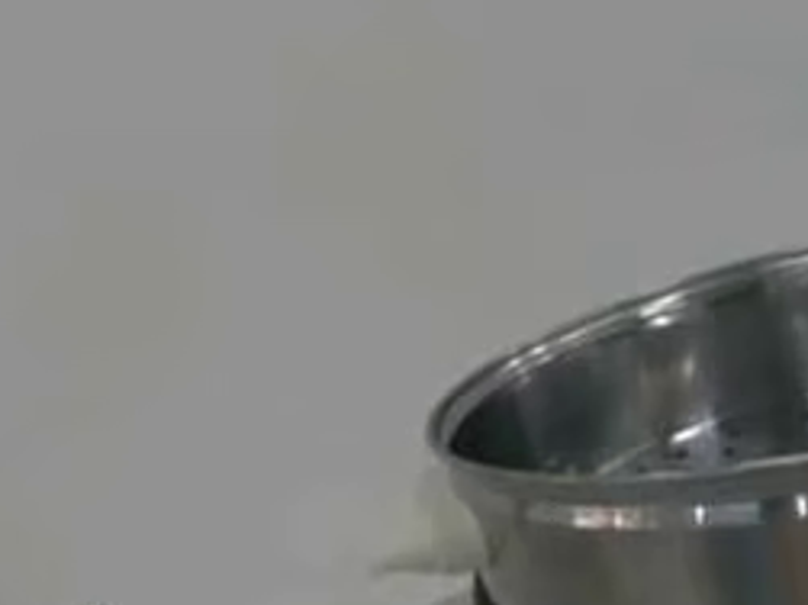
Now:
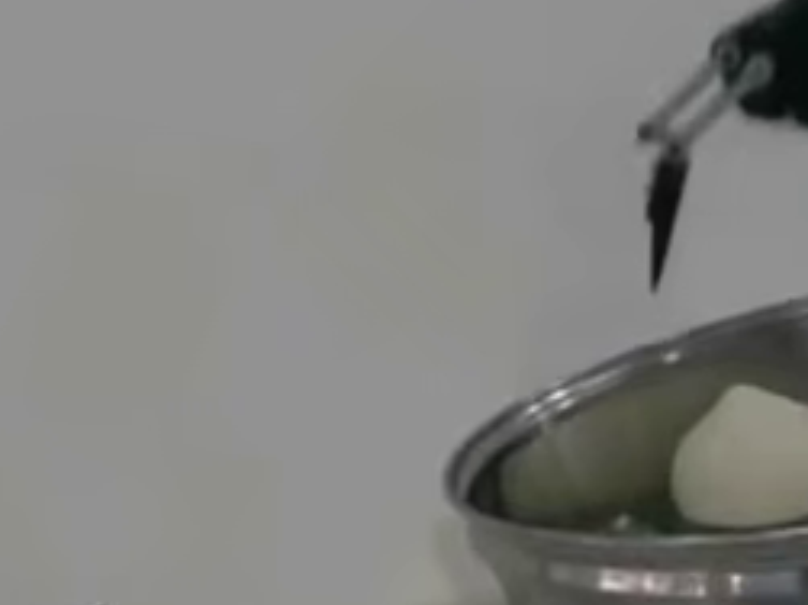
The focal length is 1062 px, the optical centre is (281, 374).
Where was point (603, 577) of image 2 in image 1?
[576, 515]
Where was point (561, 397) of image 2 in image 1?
[542, 352]
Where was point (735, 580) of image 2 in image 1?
[699, 513]
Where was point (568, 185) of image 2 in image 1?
[553, 146]
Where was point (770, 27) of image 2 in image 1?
moved
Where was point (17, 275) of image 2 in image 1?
[18, 240]
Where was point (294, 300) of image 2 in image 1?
[288, 262]
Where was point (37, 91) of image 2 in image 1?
[34, 60]
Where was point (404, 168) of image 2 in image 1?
[393, 132]
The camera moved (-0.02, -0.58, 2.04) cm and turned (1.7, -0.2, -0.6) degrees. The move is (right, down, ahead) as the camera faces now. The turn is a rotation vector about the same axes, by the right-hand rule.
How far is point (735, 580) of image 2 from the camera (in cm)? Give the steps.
In image 1: (699, 513)
Lens distortion: small
Corrected for the turn = (699, 513) rotated by (-1.7, 0.2, 0.6) degrees = (703, 550)
Disparity in x = 703 - 735 = -32 px
Pixels from centre = 703 - 281 = 422 px
Depth = (focal length * move right - pixels from centre * move ahead) / disparity = (1062 * (-0.02) - 422 * 2.04) / (-32) = (-21.24 - 860.88) / (-32) = -882.12 / (-32) = 27.6 cm
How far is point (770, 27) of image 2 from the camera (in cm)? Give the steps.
In image 1: it moved, so can't triangulate
Estimated depth ~ 39.2 cm
